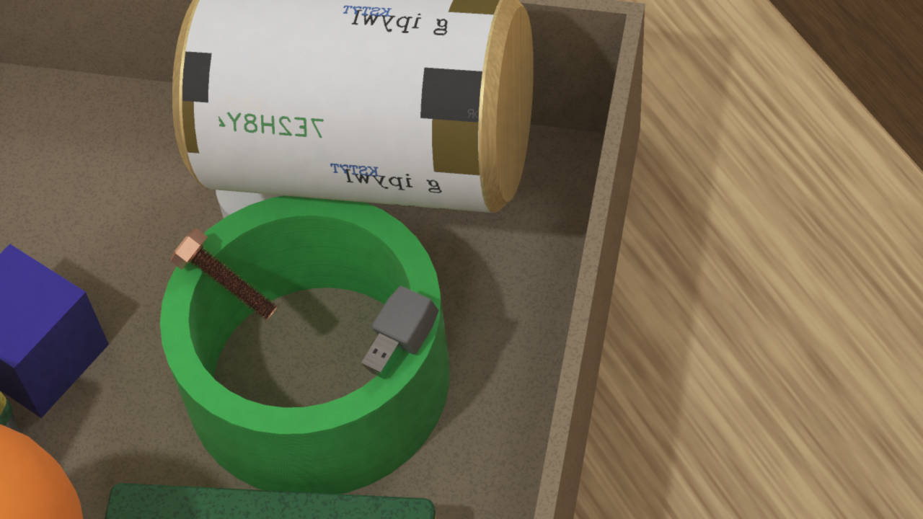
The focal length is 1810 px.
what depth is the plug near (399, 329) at 59.2 cm
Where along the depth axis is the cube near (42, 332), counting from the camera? 62.7 cm
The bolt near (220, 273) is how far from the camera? 61.9 cm
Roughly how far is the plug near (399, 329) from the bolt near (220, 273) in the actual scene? 7.0 cm
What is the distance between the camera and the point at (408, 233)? 62.7 cm
